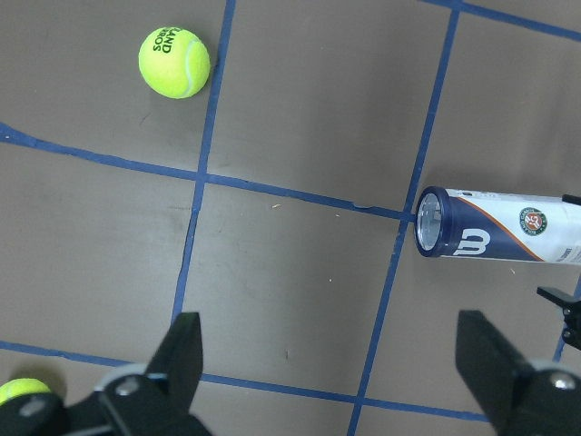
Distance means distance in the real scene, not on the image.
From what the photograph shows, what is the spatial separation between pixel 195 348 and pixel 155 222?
0.362m

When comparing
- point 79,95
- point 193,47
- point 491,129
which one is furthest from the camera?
point 491,129

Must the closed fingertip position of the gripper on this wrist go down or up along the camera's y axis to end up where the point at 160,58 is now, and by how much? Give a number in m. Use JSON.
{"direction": "up", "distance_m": 0.183}

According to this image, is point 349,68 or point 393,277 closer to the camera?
point 349,68

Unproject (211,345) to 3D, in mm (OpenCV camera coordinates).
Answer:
(-103, 153, 503)

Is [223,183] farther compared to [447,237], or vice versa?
[223,183]

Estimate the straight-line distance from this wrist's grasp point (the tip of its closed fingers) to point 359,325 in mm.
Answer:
371

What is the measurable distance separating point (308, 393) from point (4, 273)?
0.376 metres

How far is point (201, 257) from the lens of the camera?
484mm

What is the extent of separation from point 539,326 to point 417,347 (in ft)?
0.520

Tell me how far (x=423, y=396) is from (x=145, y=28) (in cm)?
53.6

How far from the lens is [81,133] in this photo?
453 mm

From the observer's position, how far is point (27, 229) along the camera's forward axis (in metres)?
0.465

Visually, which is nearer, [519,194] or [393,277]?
[519,194]

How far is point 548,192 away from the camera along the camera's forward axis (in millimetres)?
503

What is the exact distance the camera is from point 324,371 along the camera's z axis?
51.9 cm

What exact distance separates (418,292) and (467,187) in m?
0.136

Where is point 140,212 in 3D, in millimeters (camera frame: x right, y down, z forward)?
(-175, -5, 471)

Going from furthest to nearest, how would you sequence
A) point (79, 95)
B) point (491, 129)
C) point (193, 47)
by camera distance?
point (491, 129) → point (79, 95) → point (193, 47)

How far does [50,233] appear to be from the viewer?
1.535 feet

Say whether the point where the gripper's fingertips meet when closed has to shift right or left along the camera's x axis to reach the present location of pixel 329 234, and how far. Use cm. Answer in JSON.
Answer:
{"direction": "right", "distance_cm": 2.6}

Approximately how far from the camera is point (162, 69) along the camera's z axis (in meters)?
0.391

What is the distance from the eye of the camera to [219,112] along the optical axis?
460 mm

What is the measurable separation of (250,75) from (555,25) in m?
0.344

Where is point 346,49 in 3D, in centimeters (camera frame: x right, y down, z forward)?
(5.2, -18.1, 45.9)

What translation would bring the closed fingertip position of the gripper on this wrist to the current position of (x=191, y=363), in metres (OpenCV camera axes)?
(-0.044, 0.006, -0.029)

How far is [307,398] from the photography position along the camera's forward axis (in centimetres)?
52.3
